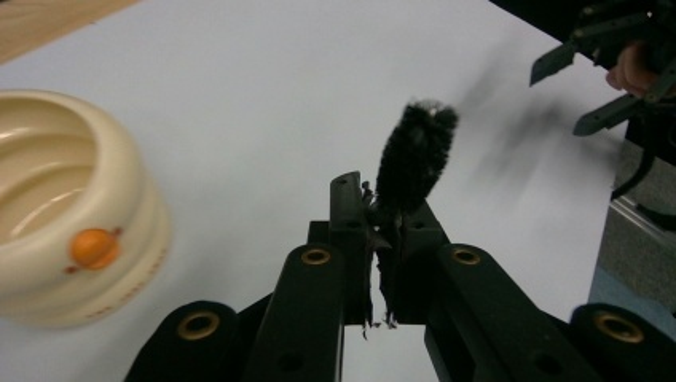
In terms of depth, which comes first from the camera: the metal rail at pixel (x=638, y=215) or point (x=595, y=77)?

Point (x=595, y=77)

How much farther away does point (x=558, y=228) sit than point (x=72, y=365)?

12.3 cm

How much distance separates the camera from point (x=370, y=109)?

34.0 cm

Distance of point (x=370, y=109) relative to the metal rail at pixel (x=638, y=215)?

137.2 cm

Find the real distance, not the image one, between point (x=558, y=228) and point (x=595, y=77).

26.7 cm

